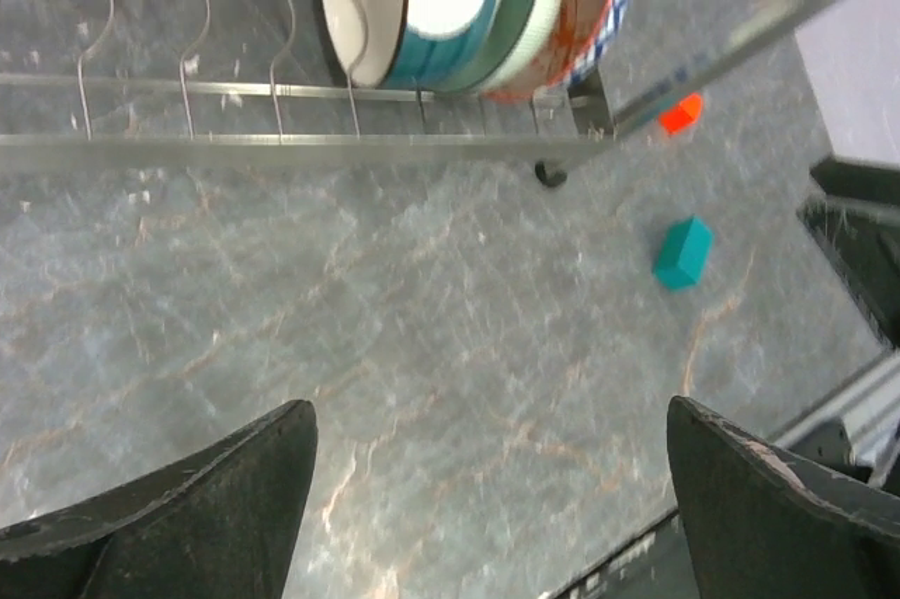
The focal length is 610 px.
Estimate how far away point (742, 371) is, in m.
0.502
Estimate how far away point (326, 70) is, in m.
0.348
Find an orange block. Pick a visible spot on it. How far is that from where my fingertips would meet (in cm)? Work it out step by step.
Where the fingertips would meet: pixel (488, 414), depth ≈ 14.9 cm
Orange block: pixel (687, 119), depth ≈ 48.2 cm
Ahead = object depth − fingertip depth = 48.2 − 14.9 = 33.3 cm
Right of the fingertips ≈ 15.4 cm
Down from the fingertips ≈ -19.3 cm
Straight-line distance = √(ahead² + right² + down²) = √(33.3² + 15.4² + (-19.3)²) = 41.5 cm
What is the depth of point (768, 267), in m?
0.543
